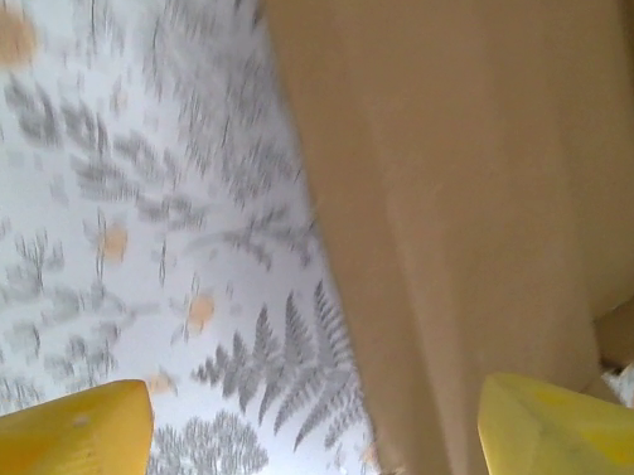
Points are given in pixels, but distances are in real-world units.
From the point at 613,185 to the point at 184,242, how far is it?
13.75 inches

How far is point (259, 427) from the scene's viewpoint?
0.944 ft

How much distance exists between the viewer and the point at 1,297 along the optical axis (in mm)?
221

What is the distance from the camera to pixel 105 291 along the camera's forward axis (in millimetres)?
242

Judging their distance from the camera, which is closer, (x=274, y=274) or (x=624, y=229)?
(x=274, y=274)

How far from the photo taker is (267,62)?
26.9 centimetres

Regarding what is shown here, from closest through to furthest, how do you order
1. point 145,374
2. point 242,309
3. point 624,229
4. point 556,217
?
1. point 145,374
2. point 242,309
3. point 556,217
4. point 624,229

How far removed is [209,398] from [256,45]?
0.643 ft

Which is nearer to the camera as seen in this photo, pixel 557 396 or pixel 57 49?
pixel 557 396

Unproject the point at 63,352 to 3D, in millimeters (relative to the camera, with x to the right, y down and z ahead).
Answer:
(-123, 55, 236)

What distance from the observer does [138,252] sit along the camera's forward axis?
247 mm

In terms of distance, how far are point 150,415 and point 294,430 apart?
219 mm

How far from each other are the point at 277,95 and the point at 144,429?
216 mm

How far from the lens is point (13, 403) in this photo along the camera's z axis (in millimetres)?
228

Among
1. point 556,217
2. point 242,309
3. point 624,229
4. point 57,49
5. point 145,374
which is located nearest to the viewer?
point 57,49

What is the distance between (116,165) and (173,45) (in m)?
0.068

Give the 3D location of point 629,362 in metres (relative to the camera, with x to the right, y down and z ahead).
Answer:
(0.236, 0.094, 0.375)

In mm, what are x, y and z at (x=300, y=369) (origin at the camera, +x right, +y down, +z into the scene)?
(-10, 79, 297)

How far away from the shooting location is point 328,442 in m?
0.311

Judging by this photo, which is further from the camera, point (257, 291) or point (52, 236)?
point (257, 291)

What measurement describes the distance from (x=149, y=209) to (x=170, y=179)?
19 millimetres

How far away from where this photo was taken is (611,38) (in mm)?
389

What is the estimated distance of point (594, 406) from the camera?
0.077m
